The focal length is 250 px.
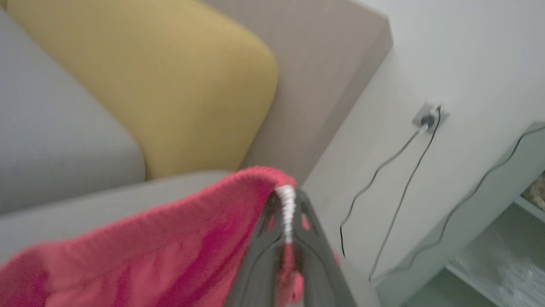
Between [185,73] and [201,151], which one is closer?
[185,73]

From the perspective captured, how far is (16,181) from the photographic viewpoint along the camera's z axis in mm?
422

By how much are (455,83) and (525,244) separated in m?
0.576

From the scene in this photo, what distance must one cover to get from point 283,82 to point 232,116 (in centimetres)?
22.7

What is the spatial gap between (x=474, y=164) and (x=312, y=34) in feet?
2.146

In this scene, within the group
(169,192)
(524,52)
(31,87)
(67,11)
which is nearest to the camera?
(169,192)

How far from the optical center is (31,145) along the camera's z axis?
456 millimetres

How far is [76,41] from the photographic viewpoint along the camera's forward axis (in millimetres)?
796

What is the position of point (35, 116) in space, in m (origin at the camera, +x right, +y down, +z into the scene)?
(-0.468, -0.072, 0.509)

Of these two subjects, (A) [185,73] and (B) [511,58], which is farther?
(B) [511,58]

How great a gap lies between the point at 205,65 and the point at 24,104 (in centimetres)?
37.3

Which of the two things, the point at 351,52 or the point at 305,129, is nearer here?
the point at 351,52

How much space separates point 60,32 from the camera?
0.836 meters

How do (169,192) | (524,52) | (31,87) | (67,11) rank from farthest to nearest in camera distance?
(67,11) → (524,52) → (31,87) → (169,192)

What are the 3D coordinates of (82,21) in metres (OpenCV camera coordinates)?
(-0.561, -0.389, 0.781)

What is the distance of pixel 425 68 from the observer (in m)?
0.803

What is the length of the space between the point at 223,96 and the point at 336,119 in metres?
0.399

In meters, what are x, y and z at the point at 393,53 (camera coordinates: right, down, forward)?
(0.407, -0.335, 0.845)

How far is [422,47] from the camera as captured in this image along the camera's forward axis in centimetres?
79.9

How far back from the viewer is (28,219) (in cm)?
30.9

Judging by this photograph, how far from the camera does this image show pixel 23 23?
0.953 meters

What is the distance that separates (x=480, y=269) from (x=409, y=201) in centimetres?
31.9

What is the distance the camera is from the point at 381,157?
0.889 meters
